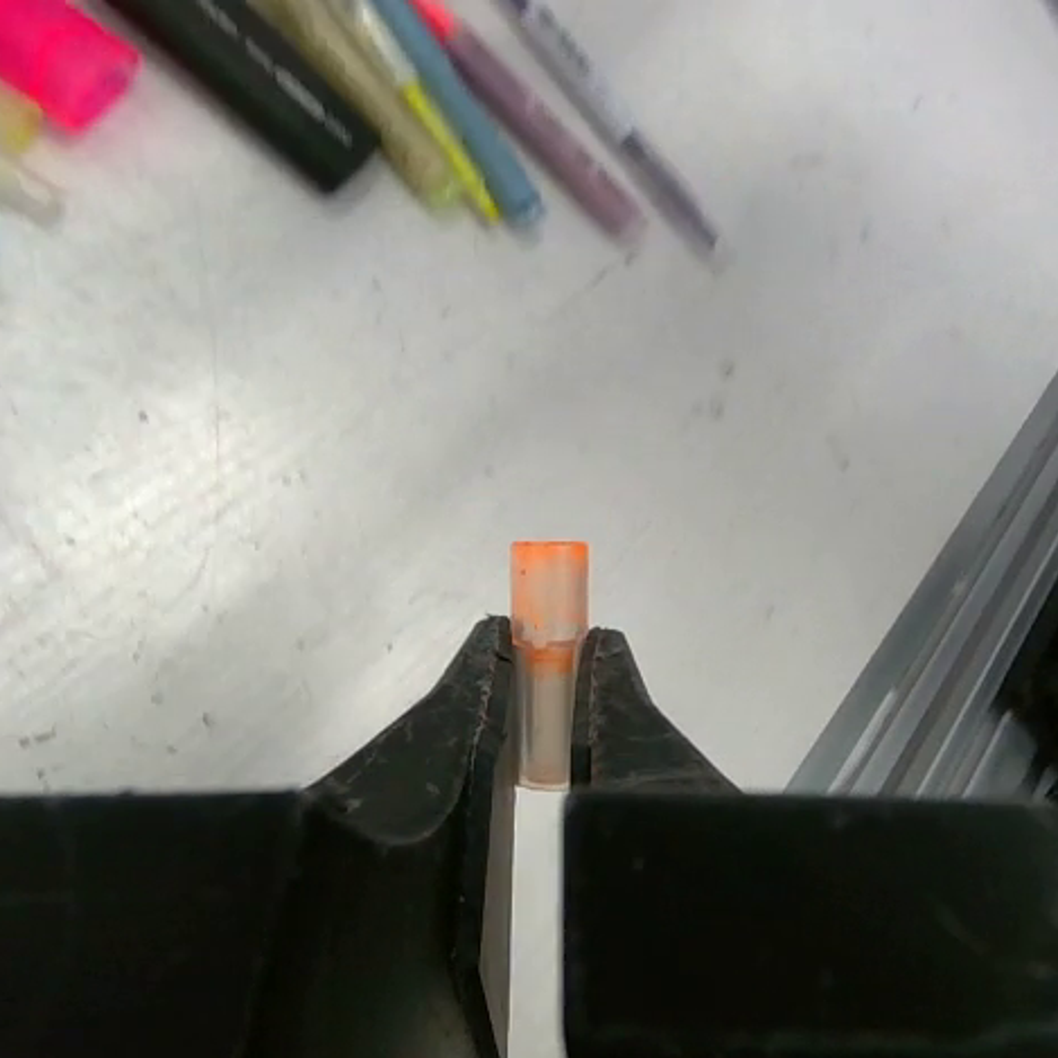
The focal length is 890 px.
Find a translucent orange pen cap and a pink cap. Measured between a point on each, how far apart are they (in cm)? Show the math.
Translucent orange pen cap: pixel (549, 569), depth ≈ 13.8 cm
Pink cap: pixel (43, 46), depth ≈ 19.8 cm
Offset across the image ≈ 16.5 cm
Depth offset = 19.8 - 13.8 = 6.0 cm
Distance = √(offset across the image² + depth offset²) = √(16.5² + 6.0²) = 17.6 cm
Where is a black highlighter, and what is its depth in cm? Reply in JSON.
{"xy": [224, 43], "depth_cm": 21.8}
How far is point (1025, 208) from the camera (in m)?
0.404
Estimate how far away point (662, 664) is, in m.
0.262
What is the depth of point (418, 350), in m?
0.243
